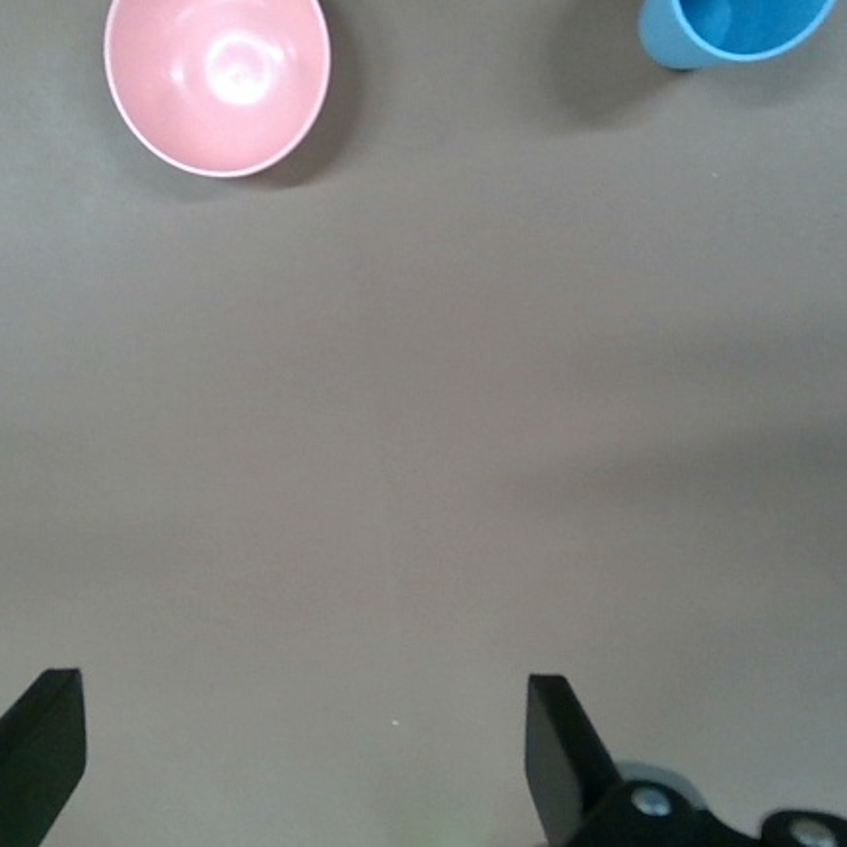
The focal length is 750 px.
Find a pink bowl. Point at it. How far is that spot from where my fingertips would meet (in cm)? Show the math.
Where the fingertips would meet: at (312, 690), depth ≈ 16.4 cm
Pink bowl: at (216, 49), depth ≈ 48.0 cm
Ahead = object depth - fingertip depth = 48.0 - 16.4 = 31.6 cm
Right of the fingertips ≈ -8.3 cm
Down from the fingertips ≈ -29.6 cm
Total distance = sqrt(ahead^2 + right^2 + down^2) = sqrt(31.6^2 + (-8.3)^2 + (-29.6)^2) = 44.1 cm
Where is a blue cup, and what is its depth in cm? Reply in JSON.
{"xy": [721, 4], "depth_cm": 46.0}
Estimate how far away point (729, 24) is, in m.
0.459
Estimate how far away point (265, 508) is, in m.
0.573
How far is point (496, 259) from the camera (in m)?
0.511
